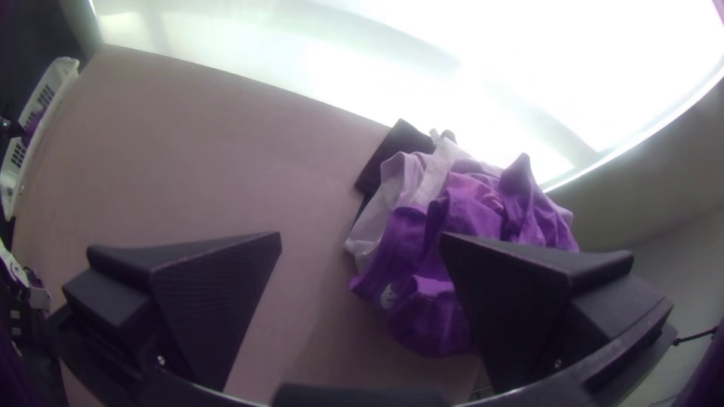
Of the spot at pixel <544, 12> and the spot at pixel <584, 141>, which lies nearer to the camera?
spot at pixel <544, 12>
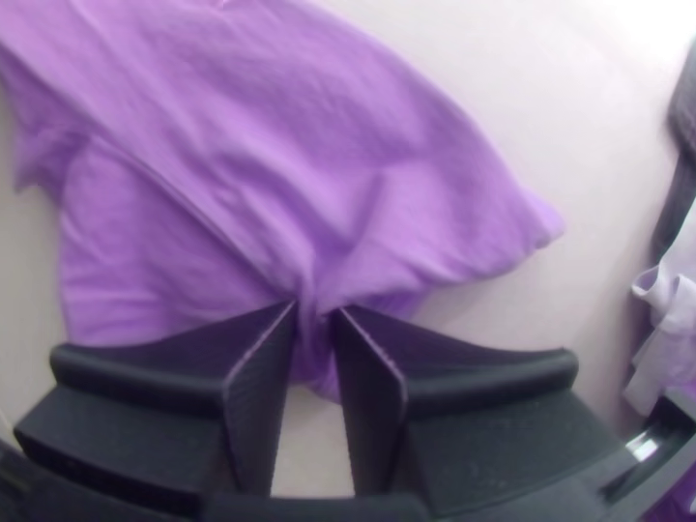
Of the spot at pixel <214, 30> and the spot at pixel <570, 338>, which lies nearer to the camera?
spot at pixel <214, 30>
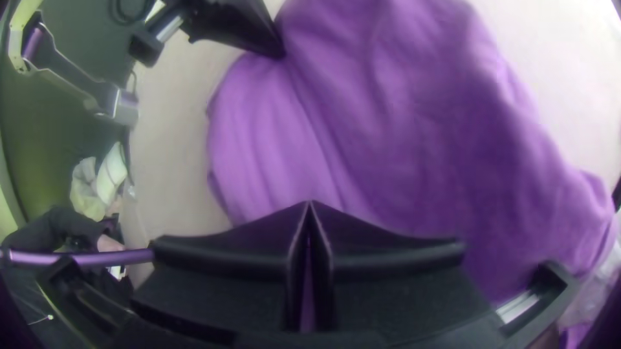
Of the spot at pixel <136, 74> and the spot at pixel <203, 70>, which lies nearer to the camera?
spot at pixel <203, 70>
